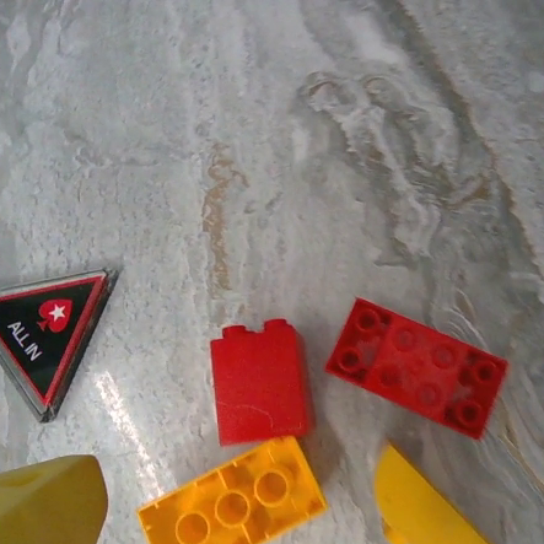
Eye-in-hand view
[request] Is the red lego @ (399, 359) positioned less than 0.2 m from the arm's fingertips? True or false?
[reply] true
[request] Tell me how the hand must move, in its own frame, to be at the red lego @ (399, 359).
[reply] right 0.023 m / down 0.029 m / forward 0.086 m
